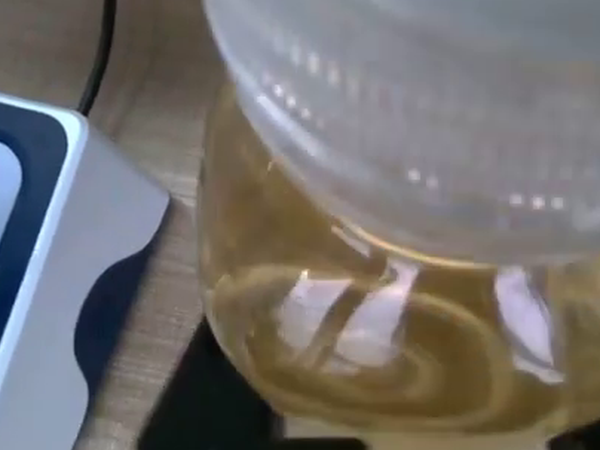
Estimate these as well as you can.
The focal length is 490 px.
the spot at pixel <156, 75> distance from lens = 0.233 m.
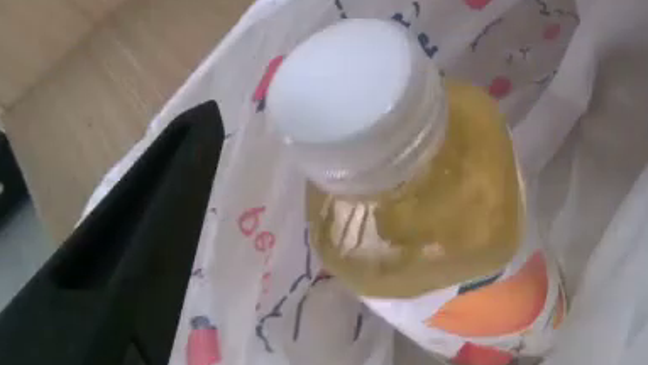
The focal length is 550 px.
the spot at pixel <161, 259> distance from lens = 0.096 m.
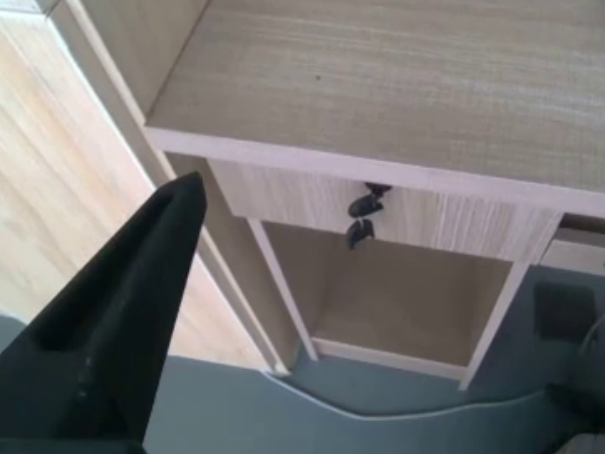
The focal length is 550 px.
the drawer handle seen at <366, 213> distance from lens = 0.421 m.
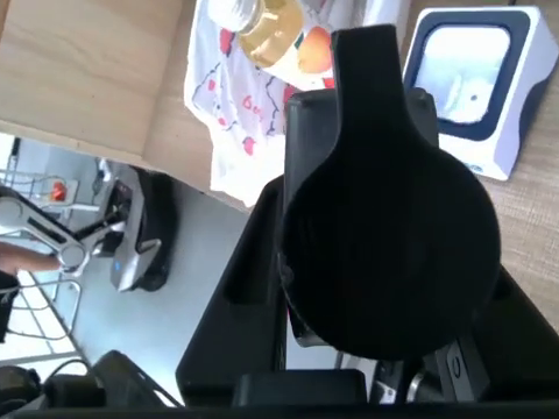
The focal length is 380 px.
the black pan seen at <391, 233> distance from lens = 0.062 m.
